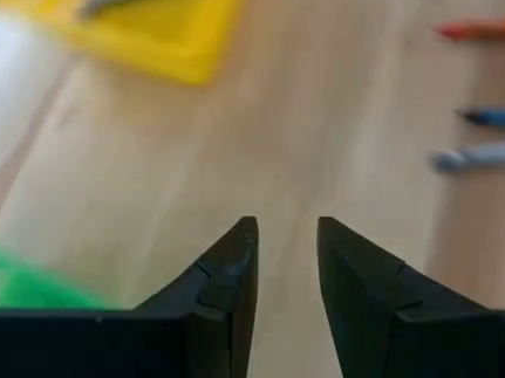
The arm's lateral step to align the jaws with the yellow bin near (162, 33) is 6.7 centimetres left.
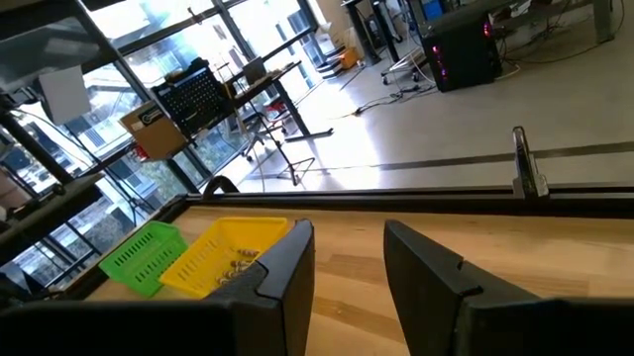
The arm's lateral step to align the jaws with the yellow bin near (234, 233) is 13.7 centimetres left.
